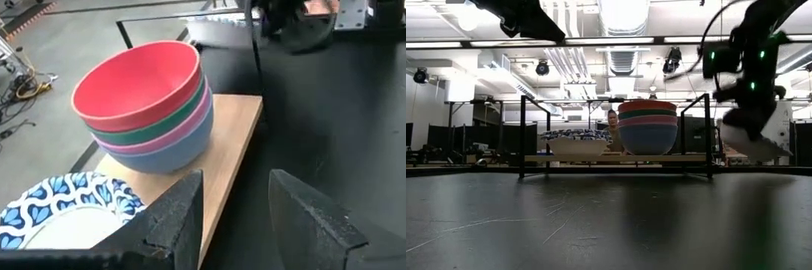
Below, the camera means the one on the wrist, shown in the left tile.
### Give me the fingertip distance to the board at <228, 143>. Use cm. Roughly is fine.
31

